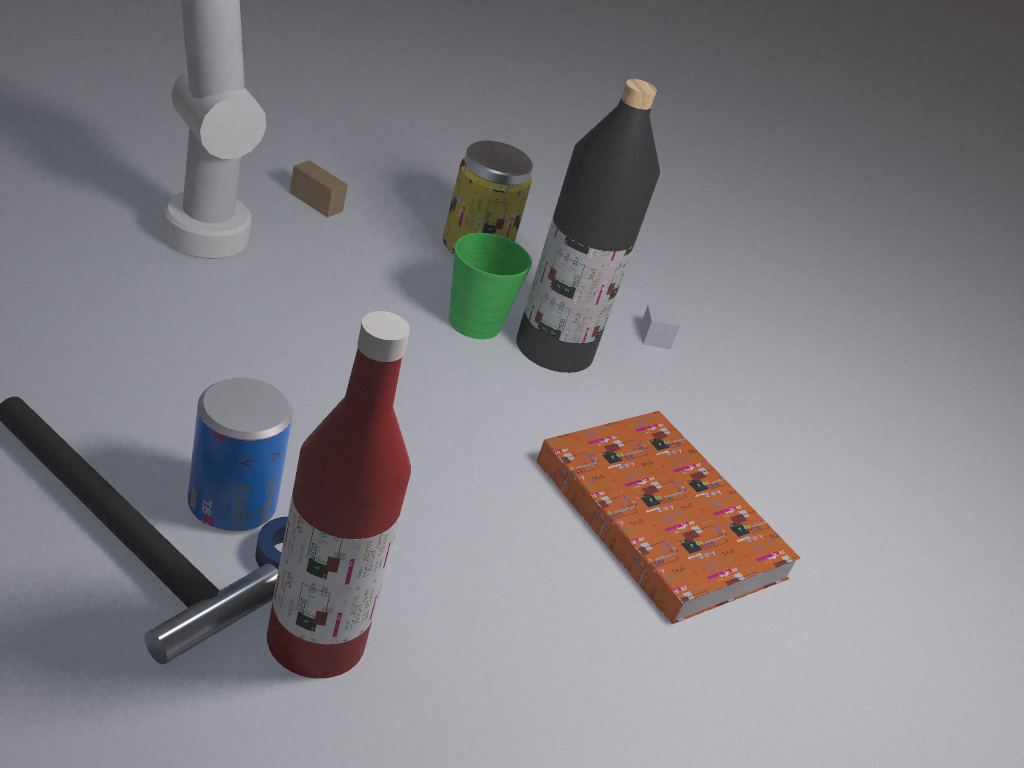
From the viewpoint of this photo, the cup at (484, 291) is 48.4 inches away.
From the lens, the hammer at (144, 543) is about 36.1 inches away.
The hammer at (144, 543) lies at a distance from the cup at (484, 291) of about 18.1 inches.
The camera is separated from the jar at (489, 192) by 52.4 inches.
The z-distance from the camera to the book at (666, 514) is 42.7 inches.
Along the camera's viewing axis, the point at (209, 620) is 34.5 inches out.
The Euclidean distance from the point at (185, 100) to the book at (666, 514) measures 24.7 inches.
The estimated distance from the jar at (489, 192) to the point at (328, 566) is 24.6 inches.
